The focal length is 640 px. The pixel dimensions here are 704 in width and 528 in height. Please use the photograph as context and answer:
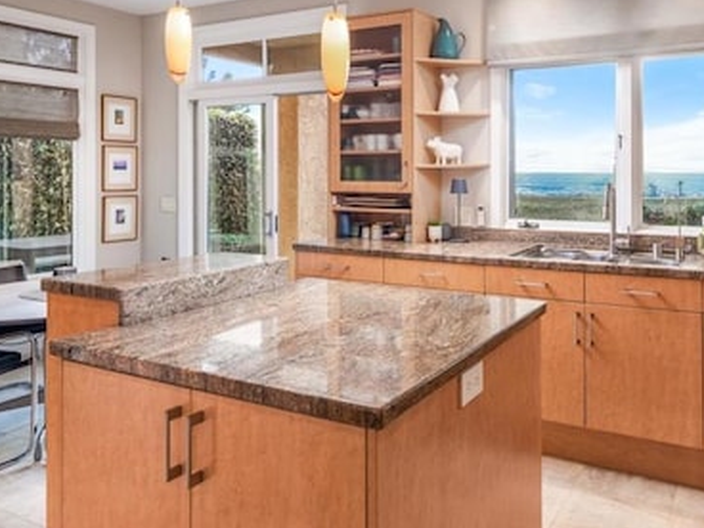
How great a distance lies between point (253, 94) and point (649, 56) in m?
2.89

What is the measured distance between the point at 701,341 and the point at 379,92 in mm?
2481

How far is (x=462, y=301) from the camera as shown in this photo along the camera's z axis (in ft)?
7.07

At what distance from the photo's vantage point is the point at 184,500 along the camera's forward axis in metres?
1.55

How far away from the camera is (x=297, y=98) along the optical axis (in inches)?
195

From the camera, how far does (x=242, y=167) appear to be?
514 cm

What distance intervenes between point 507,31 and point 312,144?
79.3 inches

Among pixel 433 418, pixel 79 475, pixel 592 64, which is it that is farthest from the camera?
pixel 592 64

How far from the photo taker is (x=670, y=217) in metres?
3.38

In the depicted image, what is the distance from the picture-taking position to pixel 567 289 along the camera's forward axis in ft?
9.55

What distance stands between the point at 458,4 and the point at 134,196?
10.5 feet

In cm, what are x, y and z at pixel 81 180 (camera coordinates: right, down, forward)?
(-206, -66, 531)

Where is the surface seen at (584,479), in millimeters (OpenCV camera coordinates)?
(1070, 987, 2873)

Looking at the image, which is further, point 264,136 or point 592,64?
point 264,136

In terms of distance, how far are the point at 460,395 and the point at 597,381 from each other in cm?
157

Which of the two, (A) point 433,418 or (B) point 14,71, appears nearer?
(A) point 433,418

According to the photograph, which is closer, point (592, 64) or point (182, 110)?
point (592, 64)

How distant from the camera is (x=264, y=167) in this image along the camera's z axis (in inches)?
195

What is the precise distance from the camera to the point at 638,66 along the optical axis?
11.0ft

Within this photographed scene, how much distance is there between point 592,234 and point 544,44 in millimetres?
1130

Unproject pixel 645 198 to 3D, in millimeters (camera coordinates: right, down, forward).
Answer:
(1684, -376, 3448)

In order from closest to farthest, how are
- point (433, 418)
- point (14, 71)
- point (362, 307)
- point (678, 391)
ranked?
point (433, 418)
point (362, 307)
point (678, 391)
point (14, 71)

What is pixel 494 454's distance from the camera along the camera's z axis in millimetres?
1760
